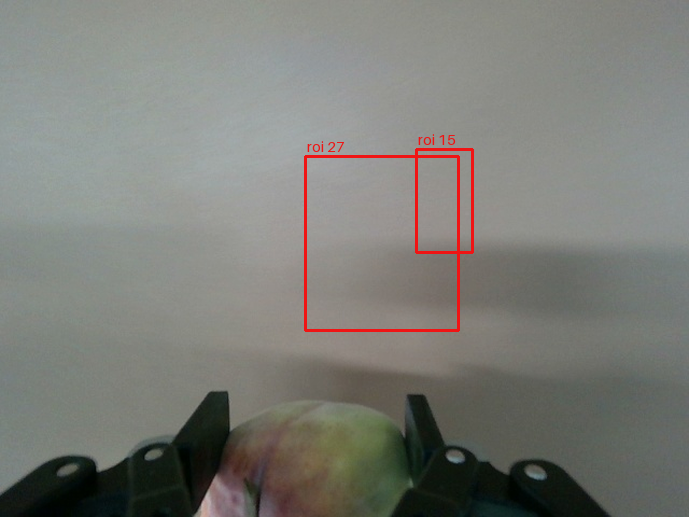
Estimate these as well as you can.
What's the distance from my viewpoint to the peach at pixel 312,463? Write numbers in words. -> Five inches.
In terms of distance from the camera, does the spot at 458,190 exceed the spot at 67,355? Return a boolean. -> False
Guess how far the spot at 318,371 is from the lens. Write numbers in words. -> Nine inches.
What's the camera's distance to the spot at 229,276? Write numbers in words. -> Nine inches.
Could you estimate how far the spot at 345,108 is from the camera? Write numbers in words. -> Eight inches.
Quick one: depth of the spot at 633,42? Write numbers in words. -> Seven inches.
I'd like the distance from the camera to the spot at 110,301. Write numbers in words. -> Ten inches.
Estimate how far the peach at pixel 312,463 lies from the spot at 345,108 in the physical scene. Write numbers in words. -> Six inches.
